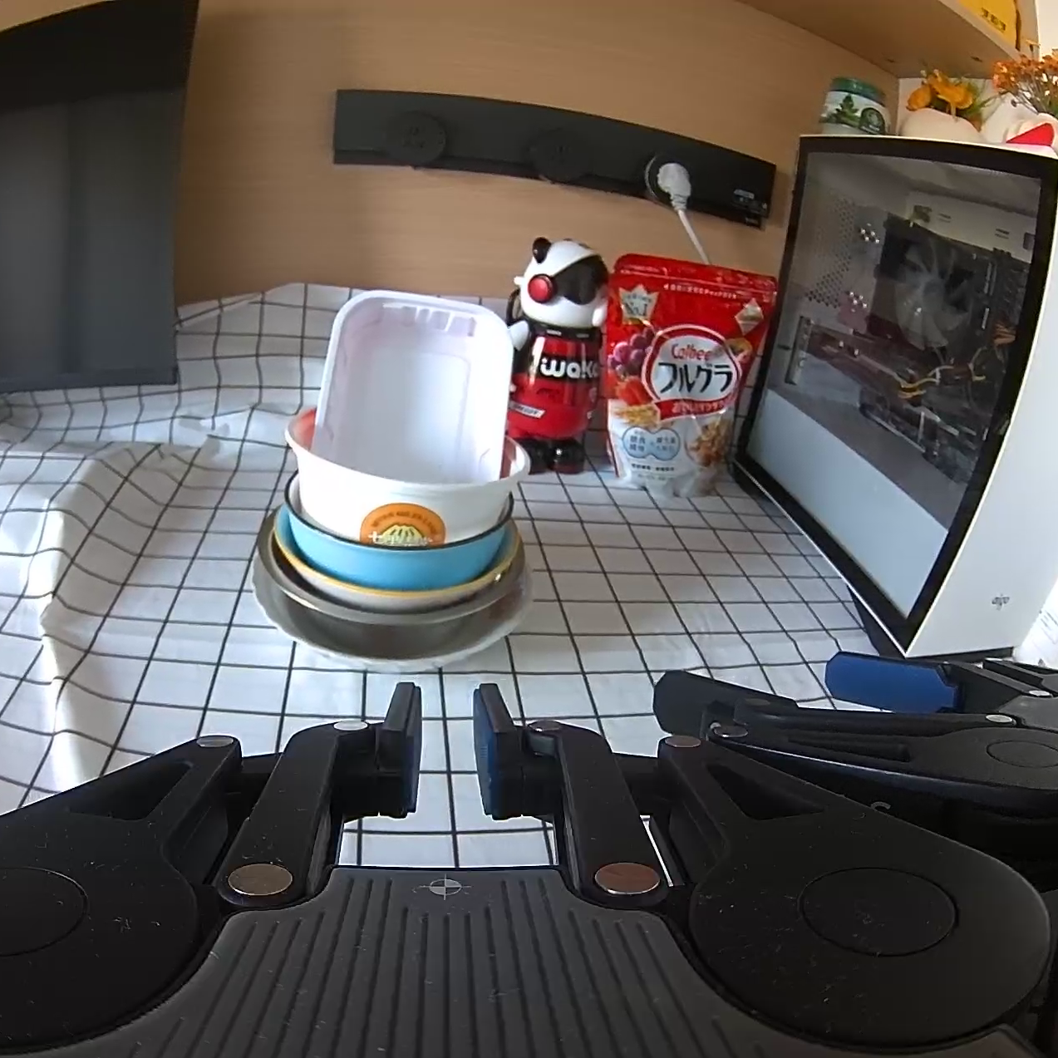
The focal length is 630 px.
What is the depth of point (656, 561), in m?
0.53
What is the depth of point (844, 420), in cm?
50.6
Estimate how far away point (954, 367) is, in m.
0.36
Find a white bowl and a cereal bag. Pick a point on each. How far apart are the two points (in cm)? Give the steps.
White bowl: pixel (355, 504), depth: about 33.0 cm
Cereal bag: pixel (687, 327), depth: about 58.2 cm
Gap in the image plane: about 36.2 cm
Depth gap = 58.2 - 33.0 = 25.2 cm
Total distance = sqrt(gap in the image plane^2 + depth gap^2) = sqrt(36.2^2 + 25.2^2) = 44.1 cm
